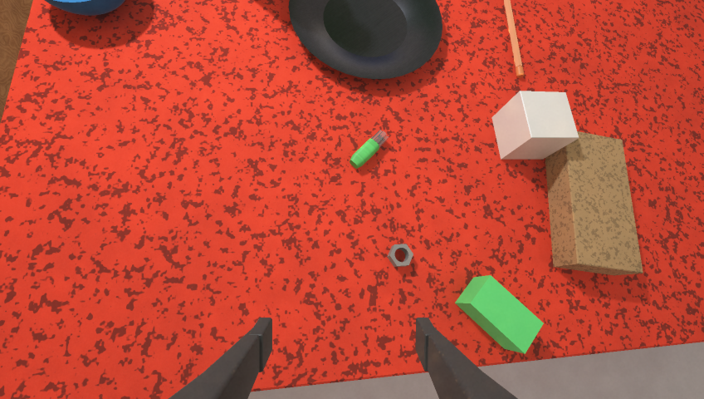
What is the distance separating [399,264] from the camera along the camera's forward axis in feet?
0.955

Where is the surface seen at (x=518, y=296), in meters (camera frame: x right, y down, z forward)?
(0.158, 0.092, 0.309)

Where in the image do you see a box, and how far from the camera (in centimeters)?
(592, 208), 31.3 centimeters

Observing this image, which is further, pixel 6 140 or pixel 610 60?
pixel 610 60

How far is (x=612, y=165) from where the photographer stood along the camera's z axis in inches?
13.01

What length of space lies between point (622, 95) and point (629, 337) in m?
0.285

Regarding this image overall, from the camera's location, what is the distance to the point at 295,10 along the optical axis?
1.148ft

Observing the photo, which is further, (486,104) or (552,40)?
(552,40)

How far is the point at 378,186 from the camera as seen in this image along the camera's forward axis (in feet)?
1.054

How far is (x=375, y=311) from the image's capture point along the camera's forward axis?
0.940 ft

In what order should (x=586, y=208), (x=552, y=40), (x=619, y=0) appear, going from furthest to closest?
(x=619, y=0)
(x=552, y=40)
(x=586, y=208)

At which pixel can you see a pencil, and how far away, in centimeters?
(513, 39), 39.5 centimeters

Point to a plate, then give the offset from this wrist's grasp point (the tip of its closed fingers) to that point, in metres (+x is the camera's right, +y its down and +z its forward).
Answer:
(369, 34), offset (0.023, -0.255, 0.203)

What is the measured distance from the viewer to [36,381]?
0.781ft

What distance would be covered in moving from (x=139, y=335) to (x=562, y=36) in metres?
0.561

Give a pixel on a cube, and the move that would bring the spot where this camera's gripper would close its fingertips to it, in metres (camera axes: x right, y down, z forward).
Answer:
(534, 125), offset (0.175, -0.138, 0.141)

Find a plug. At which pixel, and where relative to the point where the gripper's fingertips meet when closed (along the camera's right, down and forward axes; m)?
(368, 149), offset (0.020, -0.117, 0.152)

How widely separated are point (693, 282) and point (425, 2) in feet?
1.374

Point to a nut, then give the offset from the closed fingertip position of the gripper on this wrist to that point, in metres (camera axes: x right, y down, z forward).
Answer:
(407, 253), offset (0.054, -0.019, 0.133)

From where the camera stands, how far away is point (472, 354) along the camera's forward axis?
288 mm

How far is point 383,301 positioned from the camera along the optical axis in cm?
29.0

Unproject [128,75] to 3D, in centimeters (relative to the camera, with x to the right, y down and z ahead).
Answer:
(-21.8, -12.1, 31.7)

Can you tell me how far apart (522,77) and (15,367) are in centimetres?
54.4
